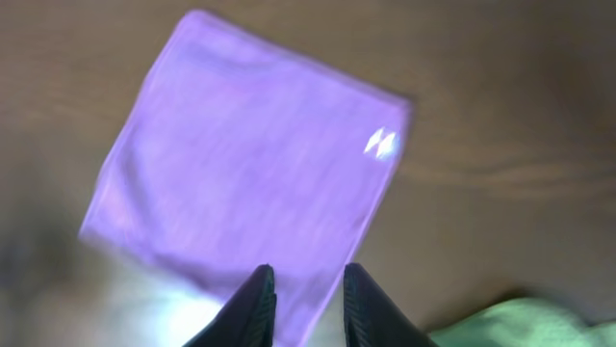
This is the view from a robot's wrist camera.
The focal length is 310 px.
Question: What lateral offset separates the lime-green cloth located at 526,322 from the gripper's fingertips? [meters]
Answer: 0.216 m right, roughly.

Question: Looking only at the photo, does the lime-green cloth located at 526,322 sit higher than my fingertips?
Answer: No.

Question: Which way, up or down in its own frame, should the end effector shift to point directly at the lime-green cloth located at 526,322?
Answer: It's down in the gripper's frame.

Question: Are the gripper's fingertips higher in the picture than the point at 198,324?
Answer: Yes.

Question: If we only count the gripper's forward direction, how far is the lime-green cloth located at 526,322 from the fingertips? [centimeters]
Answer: 14.4 cm from the fingertips.

